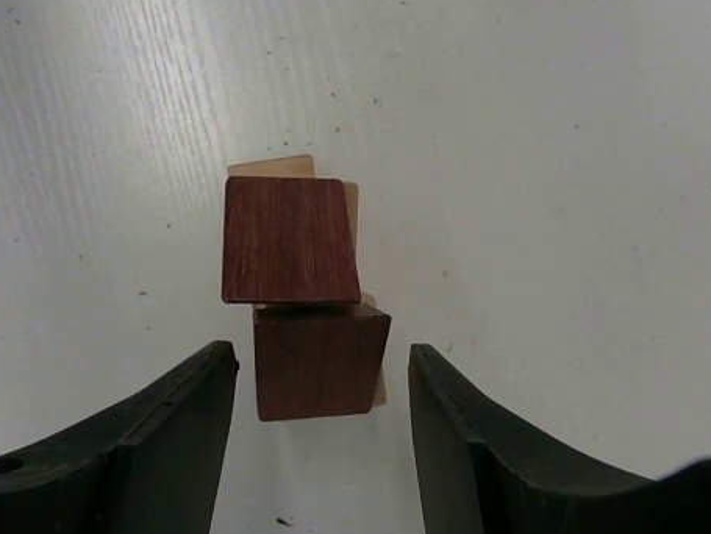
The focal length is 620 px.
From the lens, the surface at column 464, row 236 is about 24.1 cm away.
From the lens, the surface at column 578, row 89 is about 24.7 cm away.
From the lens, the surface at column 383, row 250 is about 23.6 cm away.
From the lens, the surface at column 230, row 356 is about 15.0 cm away.
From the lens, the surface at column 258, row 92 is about 22.6 cm away.
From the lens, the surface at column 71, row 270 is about 21.7 cm away.
